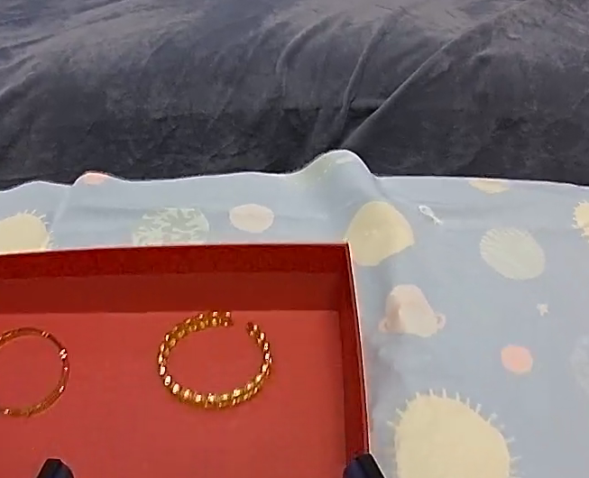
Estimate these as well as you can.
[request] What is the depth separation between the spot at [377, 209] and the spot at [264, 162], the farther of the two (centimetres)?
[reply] approximately 49.7 cm
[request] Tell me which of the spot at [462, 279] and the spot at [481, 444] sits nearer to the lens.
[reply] the spot at [481, 444]
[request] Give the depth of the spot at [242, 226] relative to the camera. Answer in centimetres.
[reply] approximately 36.9 cm
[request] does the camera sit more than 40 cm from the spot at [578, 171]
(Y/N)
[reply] Y
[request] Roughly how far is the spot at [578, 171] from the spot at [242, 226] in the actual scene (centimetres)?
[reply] approximately 67.5 cm
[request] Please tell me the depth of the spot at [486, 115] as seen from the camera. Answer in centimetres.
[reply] approximately 79.2 cm
